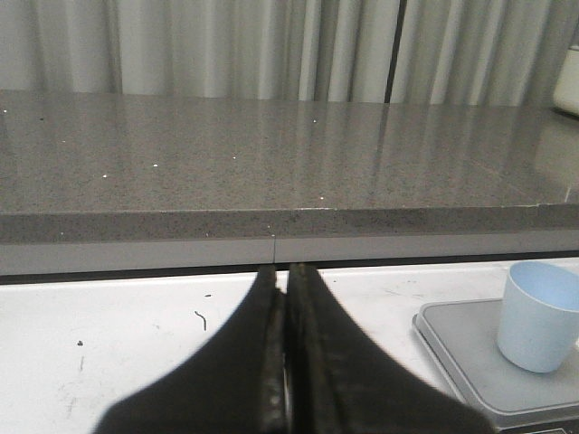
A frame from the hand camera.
Measured from the camera, pixel <197, 53> is 111.5 cm away.
The camera is separated from pixel <378, 38> by 116.4 cm.
The camera sees pixel <212, 57> at a depth of 110.8 cm.
Measured from the camera, the farther of pixel <270, 346> and pixel <156, 375> is pixel <156, 375>.
